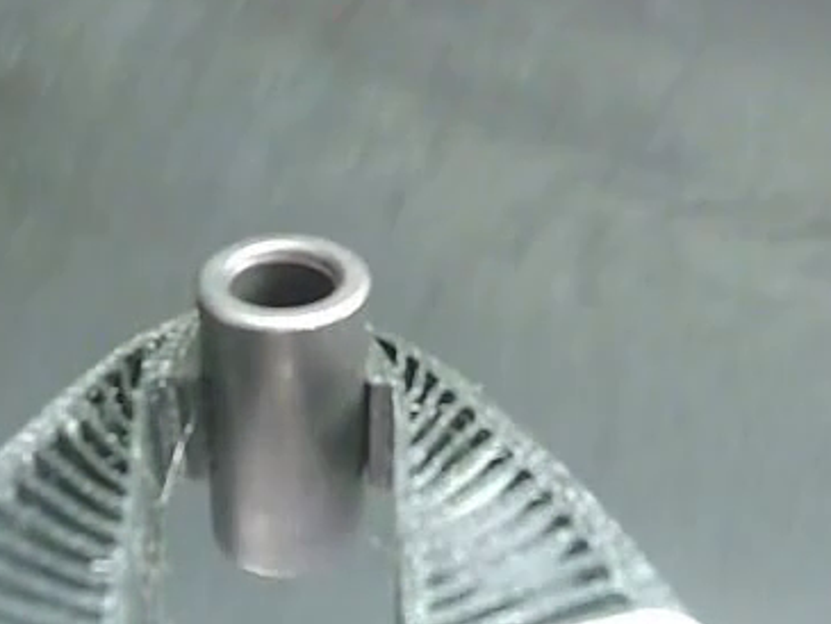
(1) How wide is the short dark grey metal sleeve where the fingers would close on it? I need it in m. A rough figure will do.
Solution: About 0.02 meters.
